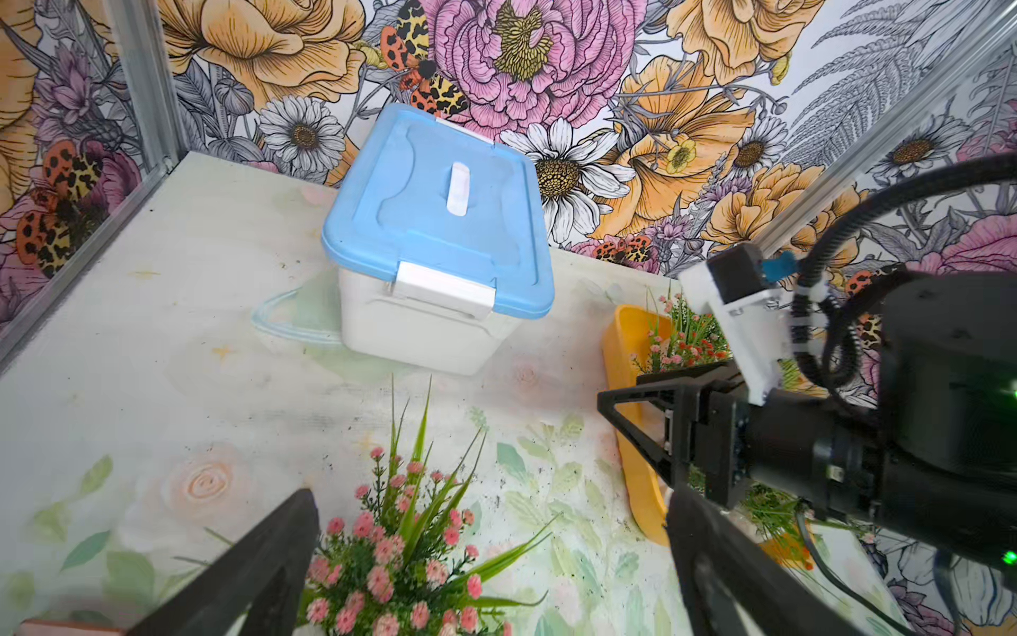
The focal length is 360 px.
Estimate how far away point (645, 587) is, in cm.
40.7
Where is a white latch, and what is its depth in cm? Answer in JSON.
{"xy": [421, 283], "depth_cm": 32.2}
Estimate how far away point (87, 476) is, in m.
0.293
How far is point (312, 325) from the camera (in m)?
0.450
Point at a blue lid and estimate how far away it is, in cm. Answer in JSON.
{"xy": [390, 221], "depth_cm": 35.2}
